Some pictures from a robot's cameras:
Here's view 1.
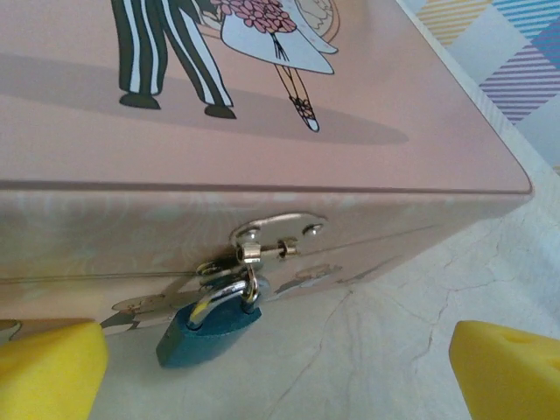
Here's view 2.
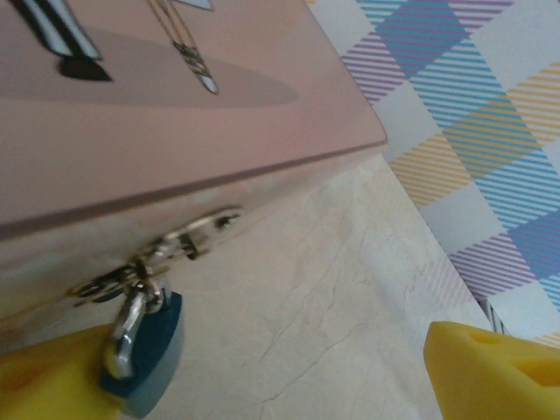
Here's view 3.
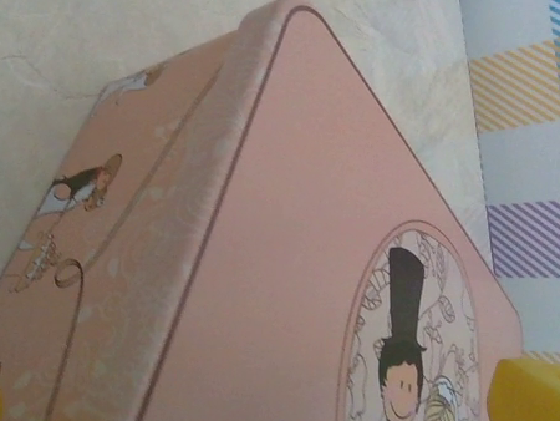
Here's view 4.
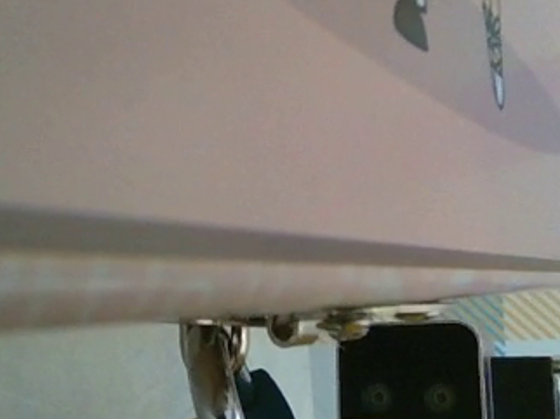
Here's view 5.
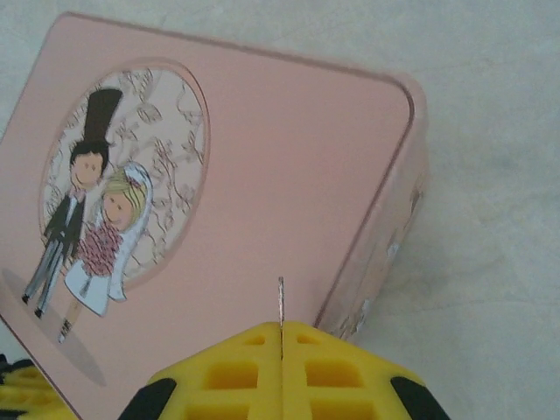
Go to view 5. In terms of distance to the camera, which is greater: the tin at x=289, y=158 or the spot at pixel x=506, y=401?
The spot at pixel x=506, y=401
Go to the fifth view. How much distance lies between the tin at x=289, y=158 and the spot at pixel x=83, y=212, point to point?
119 millimetres
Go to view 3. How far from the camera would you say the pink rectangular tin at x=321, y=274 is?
125 millimetres
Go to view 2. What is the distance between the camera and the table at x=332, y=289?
220 millimetres
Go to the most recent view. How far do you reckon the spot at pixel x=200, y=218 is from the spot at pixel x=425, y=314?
140 millimetres
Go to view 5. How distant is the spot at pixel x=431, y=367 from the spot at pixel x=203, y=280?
141 millimetres
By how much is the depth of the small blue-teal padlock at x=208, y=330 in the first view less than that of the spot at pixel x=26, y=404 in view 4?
95 millimetres
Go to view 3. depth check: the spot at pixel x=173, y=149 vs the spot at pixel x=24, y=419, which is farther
The spot at pixel x=173, y=149
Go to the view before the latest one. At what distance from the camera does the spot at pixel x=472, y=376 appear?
187 millimetres
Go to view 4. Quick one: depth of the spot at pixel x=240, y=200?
50 millimetres
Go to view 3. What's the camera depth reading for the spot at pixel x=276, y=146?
114 millimetres
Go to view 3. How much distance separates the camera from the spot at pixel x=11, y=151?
147 millimetres
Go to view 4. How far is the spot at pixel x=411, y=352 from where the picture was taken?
194 millimetres
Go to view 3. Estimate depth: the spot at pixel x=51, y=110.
159 millimetres
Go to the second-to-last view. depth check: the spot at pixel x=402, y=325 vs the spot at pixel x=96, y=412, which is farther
The spot at pixel x=96, y=412
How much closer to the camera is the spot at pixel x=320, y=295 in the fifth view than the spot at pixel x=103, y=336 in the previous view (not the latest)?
117 millimetres
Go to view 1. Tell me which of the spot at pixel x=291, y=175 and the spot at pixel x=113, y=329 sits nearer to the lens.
The spot at pixel x=291, y=175
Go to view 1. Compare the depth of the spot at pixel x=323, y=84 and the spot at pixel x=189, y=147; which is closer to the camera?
The spot at pixel x=189, y=147
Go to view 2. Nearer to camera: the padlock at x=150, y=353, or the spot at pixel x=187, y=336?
The padlock at x=150, y=353
